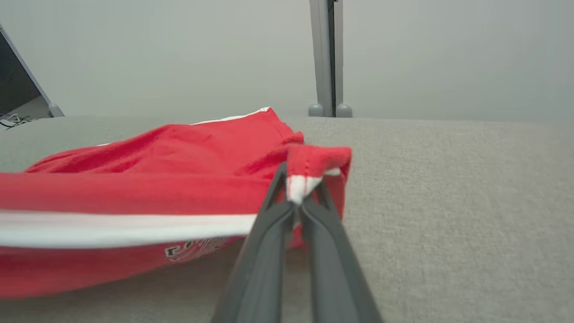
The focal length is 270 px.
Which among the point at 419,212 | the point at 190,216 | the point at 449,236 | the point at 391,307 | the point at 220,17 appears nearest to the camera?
the point at 190,216

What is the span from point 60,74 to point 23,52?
14.0 cm

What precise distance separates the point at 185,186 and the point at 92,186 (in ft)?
0.146

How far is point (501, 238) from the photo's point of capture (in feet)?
0.592

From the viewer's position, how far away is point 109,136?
399 mm

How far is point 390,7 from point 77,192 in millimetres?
553

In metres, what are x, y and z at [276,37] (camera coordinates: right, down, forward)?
(-0.023, -0.277, 0.581)

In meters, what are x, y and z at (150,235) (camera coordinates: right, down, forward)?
(-0.057, 0.031, 0.114)

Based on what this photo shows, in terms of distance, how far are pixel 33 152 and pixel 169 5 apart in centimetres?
42.1

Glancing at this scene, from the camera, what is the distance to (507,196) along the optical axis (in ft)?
0.685

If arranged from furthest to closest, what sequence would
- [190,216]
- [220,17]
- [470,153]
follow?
[220,17] > [470,153] > [190,216]

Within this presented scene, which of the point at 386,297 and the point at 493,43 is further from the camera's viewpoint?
the point at 493,43

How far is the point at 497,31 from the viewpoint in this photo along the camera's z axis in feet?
1.465

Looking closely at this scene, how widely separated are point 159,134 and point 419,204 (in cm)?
29.9

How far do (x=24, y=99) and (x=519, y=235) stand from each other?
7.914 feet

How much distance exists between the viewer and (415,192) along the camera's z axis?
0.225 meters

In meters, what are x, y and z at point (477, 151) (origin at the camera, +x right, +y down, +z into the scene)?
(0.198, -0.010, 0.260)

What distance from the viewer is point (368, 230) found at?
0.655 ft

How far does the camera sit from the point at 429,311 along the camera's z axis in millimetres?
152

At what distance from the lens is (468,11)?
0.443m

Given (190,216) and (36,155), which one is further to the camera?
(36,155)

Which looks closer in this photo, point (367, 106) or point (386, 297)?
point (386, 297)

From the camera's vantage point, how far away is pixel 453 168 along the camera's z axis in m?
0.244
